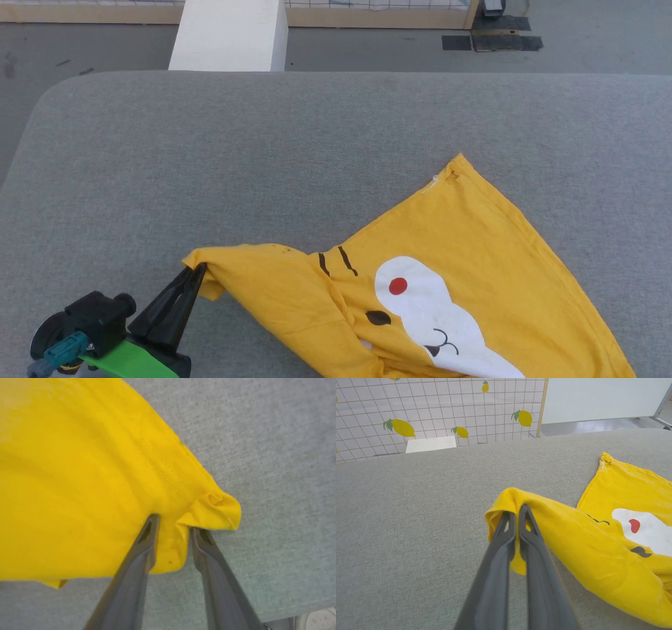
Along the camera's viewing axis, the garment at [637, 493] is 289 millimetres out.
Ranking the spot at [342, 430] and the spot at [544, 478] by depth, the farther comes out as the spot at [342, 430].
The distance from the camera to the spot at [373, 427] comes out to 680 millimetres.
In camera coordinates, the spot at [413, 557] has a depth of 224 millimetres.
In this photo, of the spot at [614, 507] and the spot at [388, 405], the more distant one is the spot at [388, 405].
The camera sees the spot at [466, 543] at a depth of 237 millimetres.
